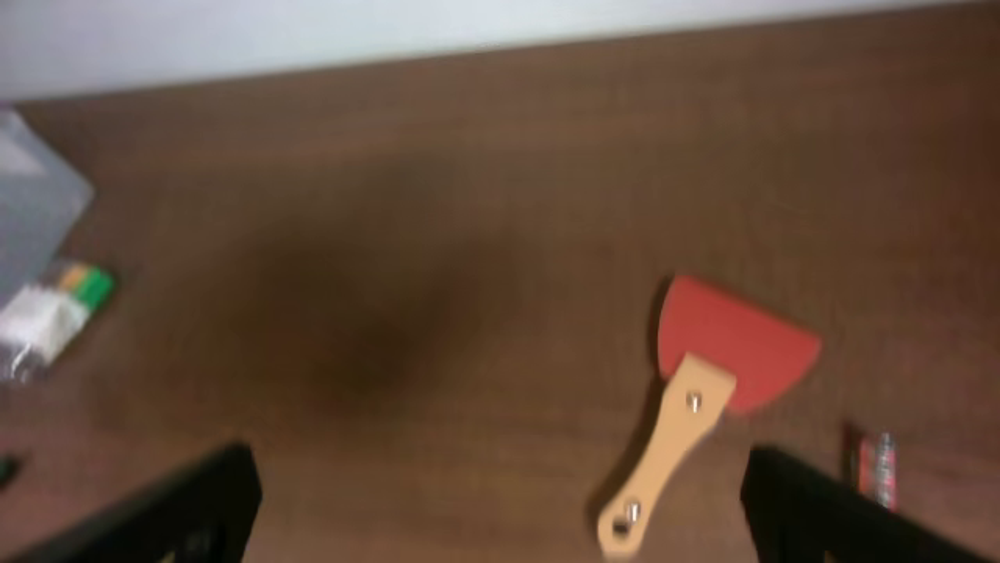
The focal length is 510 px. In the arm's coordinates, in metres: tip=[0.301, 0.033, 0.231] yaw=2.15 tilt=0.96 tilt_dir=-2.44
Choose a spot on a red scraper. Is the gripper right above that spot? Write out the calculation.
Red scraper: pixel (735, 352)
Where the gripper would land: (564, 538)
Offset right in the image ≈ 0.116 m
Offset up in the image ≈ 0.106 m
Image right, in the arm's axes = (cos(yaw), sin(yaw)) = (cos(2.15), sin(2.15)) = (-0.547, 0.837)
Image up, in the arm's axes = (-sin(yaw), cos(yaw)) = (-0.837, -0.547)
Move = offset right * image right + offset up * image up = 0.116 * (-0.547, 0.837) + 0.106 * (-0.837, -0.547) = (-0.152, 0.039) m
Goal = tip + move = (0.301, 0.033) + (-0.152, 0.039) = (0.149, 0.072) m
Length of the move = sqrt((-0.152)^2 + 0.039^2) = 0.157 m
Lined up (within 0.02 m)? 0.157 >= 0.02, so no
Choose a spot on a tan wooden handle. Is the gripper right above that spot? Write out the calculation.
Tan wooden handle: pixel (699, 390)
Where the gripper would land: (564, 538)
Offset right in the image ≈ 0.089 m
Offset up in the image ≈ 0.081 m
Image right, in the arm's axes = (cos(yaw), sin(yaw)) = (cos(2.15), sin(2.15)) = (-0.547, 0.837)
Image up, in the arm's axes = (-sin(yaw), cos(yaw)) = (-0.837, -0.547)
Move = offset right * image right + offset up * image up = 0.089 * (-0.547, 0.837) + 0.081 * (-0.837, -0.547) = (-0.116, 0.030) m
Goal = tip + move = (0.301, 0.033) + (-0.116, 0.030) = (0.185, 0.063) m
Length of the move = sqrt((-0.116)^2 + 0.030^2) = 0.120 m
Lined up (within 0.02 m)? 0.120 >= 0.02, so no
